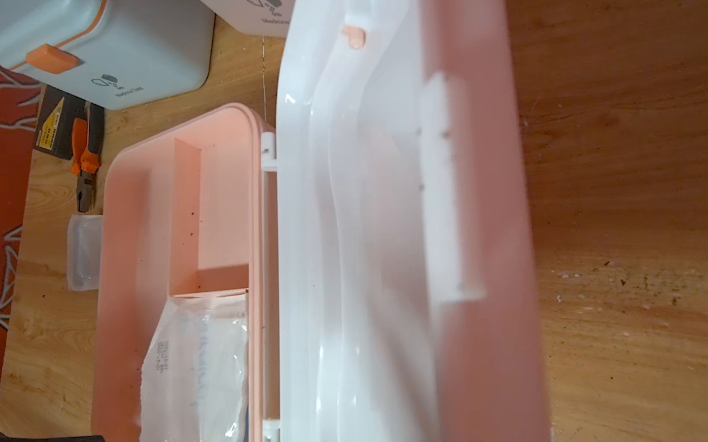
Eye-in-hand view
Is it the case that the spot at (66, 393) lies farther from the camera than the spot at (705, 184)? Answer yes or no. Answer: Yes
Give the 3D distance separating the spot at (218, 356) and the spot at (705, 184). Report lengths in cm. Just the number. Answer: 29.9
Work out how far the spot at (603, 348) is from the camera's viewpoint. Report lengths in cm. Just the number. Answer: 23.9
Tell me the distance between the camera and the spot at (218, 356). Report lengths in cm. Just the number. Answer: 23.2
Tell me the distance from the viewpoint to the spot at (90, 157). Report lengths in cm. Just the number. Answer: 53.8
So is the spot at (641, 174) further from the camera than 40 centimeters, would you say? Answer yes or no. Answer: No
